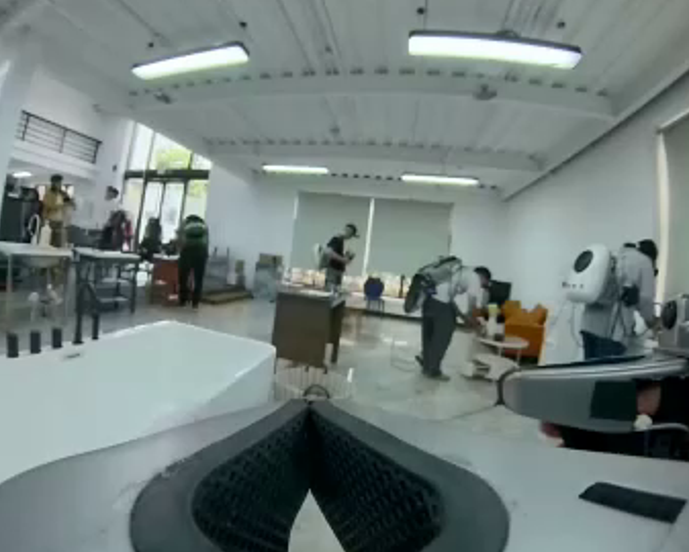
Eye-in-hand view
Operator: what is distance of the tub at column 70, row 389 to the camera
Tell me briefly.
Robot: It's 0.95 m away.
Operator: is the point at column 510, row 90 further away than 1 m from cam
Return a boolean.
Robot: True
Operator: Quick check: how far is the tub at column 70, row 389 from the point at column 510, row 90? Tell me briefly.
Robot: About 3.72 m, straight-line.
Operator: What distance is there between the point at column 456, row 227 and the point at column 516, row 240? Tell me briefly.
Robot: My estimate is 1.12 m.
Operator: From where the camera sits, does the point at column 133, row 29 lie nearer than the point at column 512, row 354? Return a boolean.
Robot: True
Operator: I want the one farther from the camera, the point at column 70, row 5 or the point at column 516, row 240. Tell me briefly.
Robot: That's the point at column 516, row 240.
